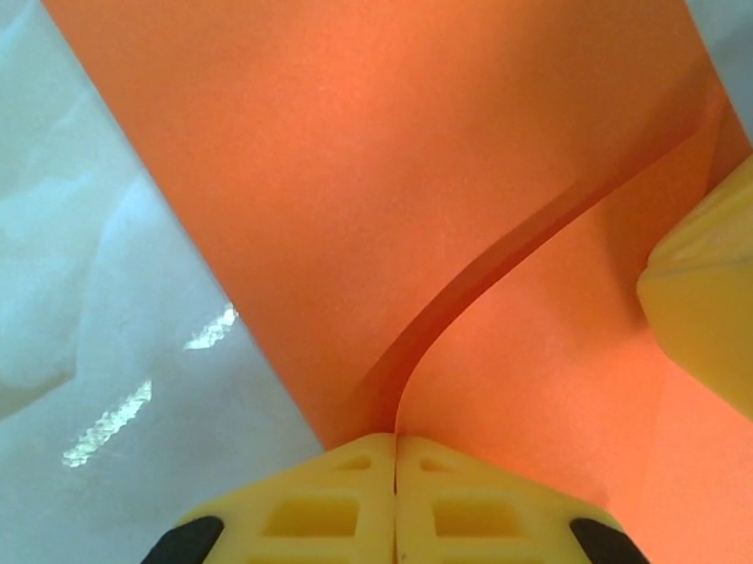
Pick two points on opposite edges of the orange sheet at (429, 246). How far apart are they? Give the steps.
Real size ≈ 9.4 cm
Opposite edges: (265, 350), (711, 70)
Size in pixels = √((711 − 265)² + (350 − 70)²) = 527 px
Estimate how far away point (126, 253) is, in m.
0.086
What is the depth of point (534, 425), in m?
0.096
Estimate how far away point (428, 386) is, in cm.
9.3
